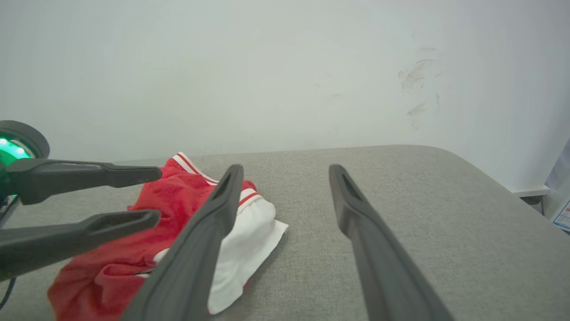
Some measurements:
What's the spatial distance between the surface at (64, 34) and the surface at (249, 110)?
46.9 centimeters

what is distance of the surface at (170, 90) to the camera
54.1 centimeters

How far apart are the surface at (416, 207) and the surface at (441, 92) in real space, point to point?
42.3 centimeters

